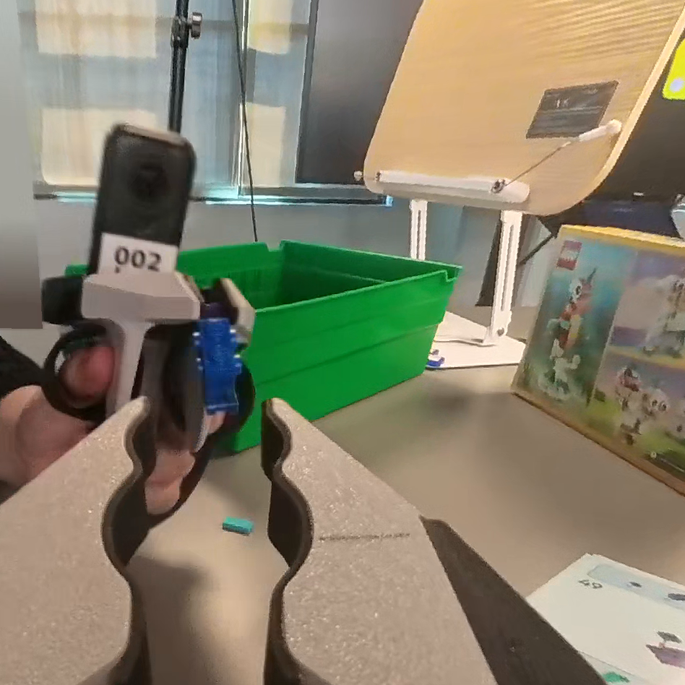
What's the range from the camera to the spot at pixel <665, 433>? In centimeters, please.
Around 43.1 centimeters.
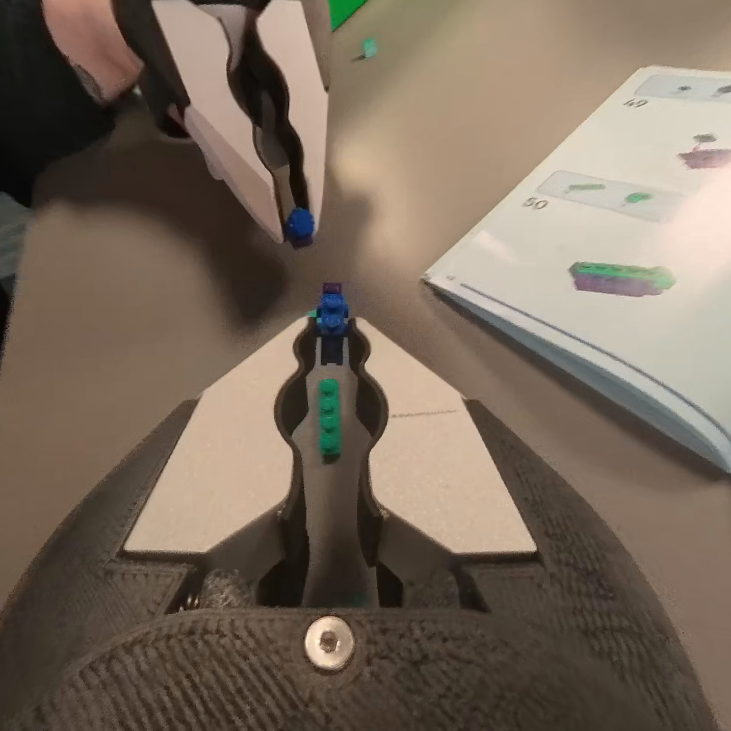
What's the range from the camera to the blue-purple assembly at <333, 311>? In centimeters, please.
Around 14.4 centimeters.
